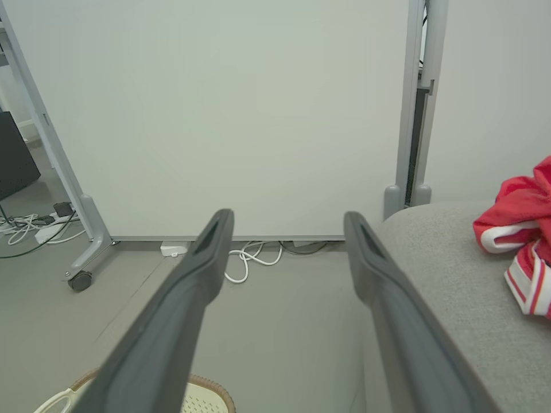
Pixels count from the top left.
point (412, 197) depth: 748 millimeters
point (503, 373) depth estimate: 199 millimeters
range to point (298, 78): 645 millimeters
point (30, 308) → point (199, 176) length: 646 millimeters
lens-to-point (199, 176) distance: 825 millimeters
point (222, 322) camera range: 723 millimeters
